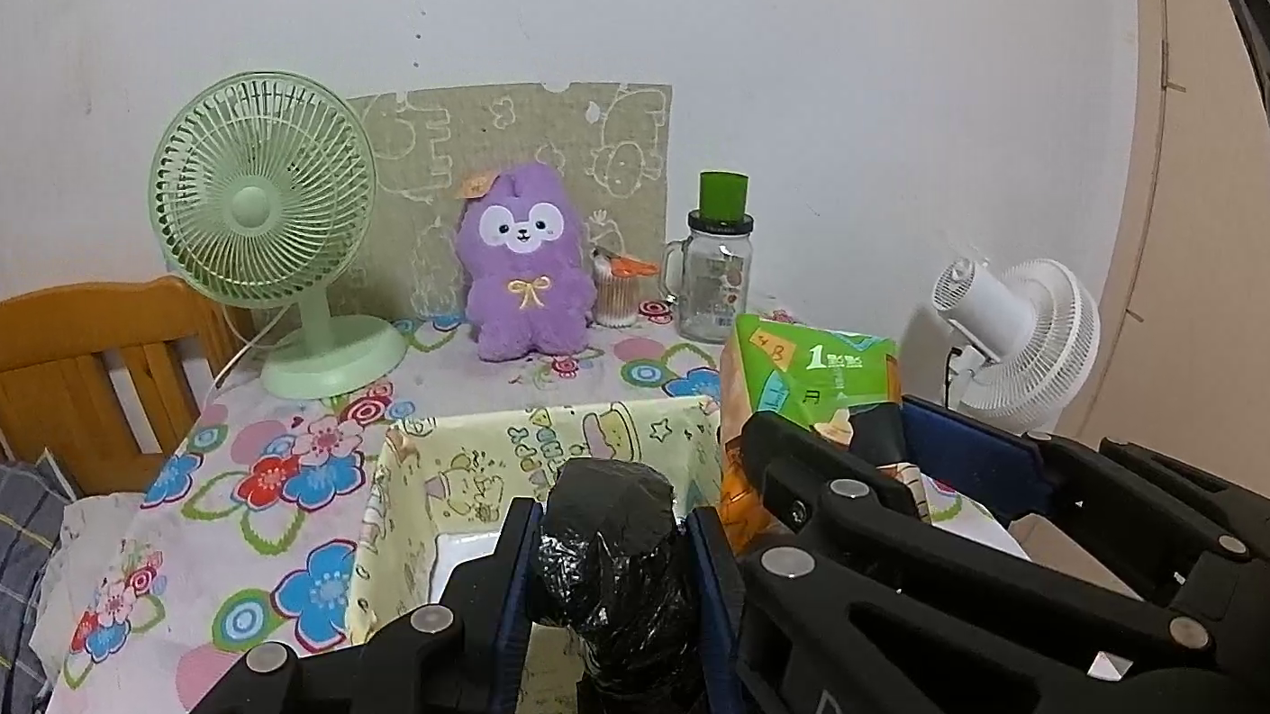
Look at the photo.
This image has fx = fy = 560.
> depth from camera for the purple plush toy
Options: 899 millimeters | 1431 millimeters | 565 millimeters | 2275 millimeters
565 millimeters
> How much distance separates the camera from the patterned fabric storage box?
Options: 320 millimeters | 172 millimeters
320 millimeters
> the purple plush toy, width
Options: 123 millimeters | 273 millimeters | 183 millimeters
123 millimeters
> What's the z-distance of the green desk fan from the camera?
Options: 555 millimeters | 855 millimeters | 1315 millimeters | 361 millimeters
361 millimeters
